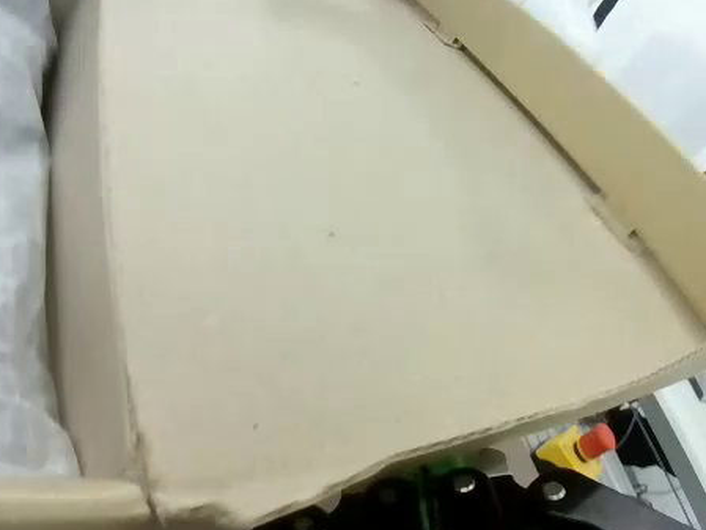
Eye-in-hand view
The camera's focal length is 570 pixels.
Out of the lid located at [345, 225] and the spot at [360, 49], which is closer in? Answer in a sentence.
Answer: The nearer one is the lid located at [345, 225].
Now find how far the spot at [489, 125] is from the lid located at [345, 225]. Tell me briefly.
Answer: Best guess: 0.132 meters.
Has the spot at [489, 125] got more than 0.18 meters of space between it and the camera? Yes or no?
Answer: Yes
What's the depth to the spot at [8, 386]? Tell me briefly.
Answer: Looks like 0.123 meters.
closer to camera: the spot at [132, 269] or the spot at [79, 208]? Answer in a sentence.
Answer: That's the spot at [132, 269].
